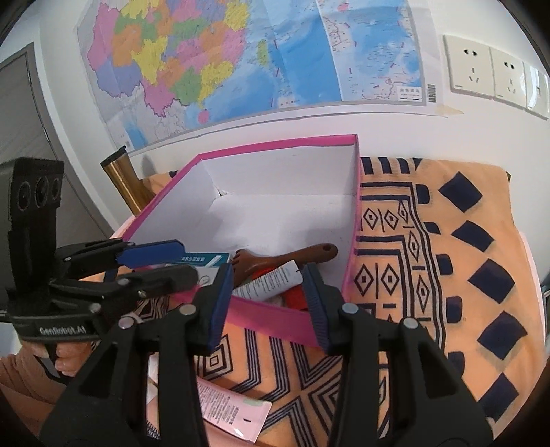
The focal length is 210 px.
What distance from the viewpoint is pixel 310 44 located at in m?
0.227

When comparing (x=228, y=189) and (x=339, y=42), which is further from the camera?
(x=228, y=189)

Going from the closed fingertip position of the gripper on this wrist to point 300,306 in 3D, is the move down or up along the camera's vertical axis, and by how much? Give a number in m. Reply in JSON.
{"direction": "down", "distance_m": 0.053}

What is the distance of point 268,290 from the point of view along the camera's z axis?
22.2cm

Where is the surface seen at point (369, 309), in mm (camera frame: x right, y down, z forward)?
(110, 99, 192)

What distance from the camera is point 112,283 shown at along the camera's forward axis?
9.3cm

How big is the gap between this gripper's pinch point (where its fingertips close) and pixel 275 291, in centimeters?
10.3

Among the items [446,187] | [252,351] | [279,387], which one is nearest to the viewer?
[279,387]

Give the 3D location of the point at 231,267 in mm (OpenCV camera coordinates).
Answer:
(-19, 28, 114)

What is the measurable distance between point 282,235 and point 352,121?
0.207 meters

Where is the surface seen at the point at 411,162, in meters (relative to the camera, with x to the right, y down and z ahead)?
(0.217, -0.081, 0.256)

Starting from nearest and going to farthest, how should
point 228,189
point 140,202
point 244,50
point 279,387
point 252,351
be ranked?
point 279,387
point 252,351
point 244,50
point 228,189
point 140,202

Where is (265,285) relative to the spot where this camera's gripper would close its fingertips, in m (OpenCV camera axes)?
(-0.003, 0.040, 0.097)

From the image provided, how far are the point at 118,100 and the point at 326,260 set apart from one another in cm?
69.0

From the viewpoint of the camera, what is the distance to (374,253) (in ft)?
0.795

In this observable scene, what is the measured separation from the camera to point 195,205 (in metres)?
0.387

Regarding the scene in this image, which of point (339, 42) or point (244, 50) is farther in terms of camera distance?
point (244, 50)

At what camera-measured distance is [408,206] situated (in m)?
0.274

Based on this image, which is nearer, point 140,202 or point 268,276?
point 268,276

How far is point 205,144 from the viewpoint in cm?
44.4

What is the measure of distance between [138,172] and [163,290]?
2.331 ft

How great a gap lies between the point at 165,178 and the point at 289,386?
21.38 inches

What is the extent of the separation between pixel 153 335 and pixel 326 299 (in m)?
0.074

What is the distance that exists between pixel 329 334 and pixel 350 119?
12.19 inches

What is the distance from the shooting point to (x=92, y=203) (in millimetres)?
1094

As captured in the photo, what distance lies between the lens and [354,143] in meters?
0.258

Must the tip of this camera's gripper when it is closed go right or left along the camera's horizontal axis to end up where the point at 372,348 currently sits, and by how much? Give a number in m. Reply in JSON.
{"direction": "right", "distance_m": 0.033}
